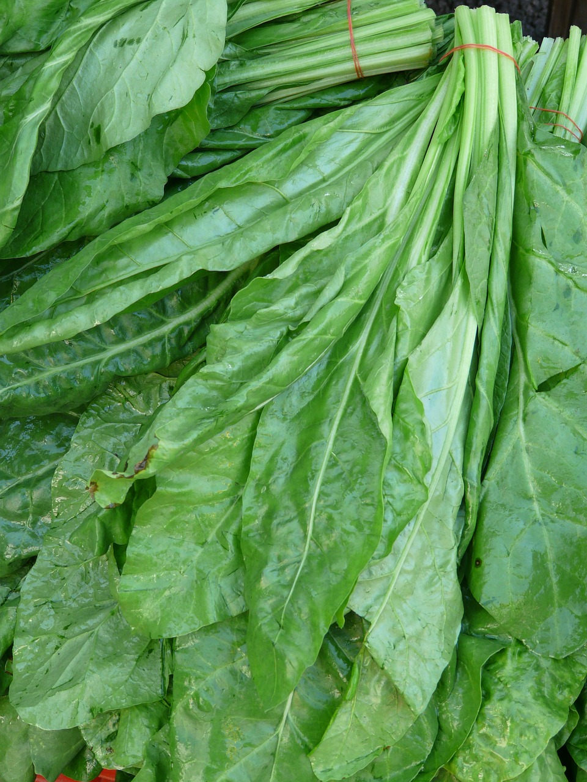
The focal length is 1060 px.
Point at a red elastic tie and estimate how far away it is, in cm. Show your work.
Location: (482, 47)
Edge pixels: (447, 52), (514, 58)
Size in the image = √((514 - 447)² + (58 - 52)²) = 67 px
Actual size ≈ 4.7 cm
Distance = focal length × actual size / size in the image = 1060 × 4.7 / 67 = 74.4 cm
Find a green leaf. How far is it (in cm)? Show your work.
Location: (257, 354)
Edge pixels: (110, 500), (433, 122)
Size in the image = √((433 - 110)² + (500 - 122)²) = 497 px
Actual size ≈ 31.1 cm
Distance = focal length × actual size / size in the image = 1060 × 31.1 / 497 = 66.3 cm
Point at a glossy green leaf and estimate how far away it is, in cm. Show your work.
Location: (430, 535)
Edge pixels: (411, 707), (455, 288)
Size in the image = √((455 - 411)² + (707 - 288)²) = 421 px
Actual size ≈ 26.7 cm
Distance = focal length × actual size / size in the image = 1060 × 26.7 / 421 = 67.2 cm
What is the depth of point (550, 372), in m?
0.688
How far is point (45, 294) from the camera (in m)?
0.685
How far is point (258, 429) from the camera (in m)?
0.665
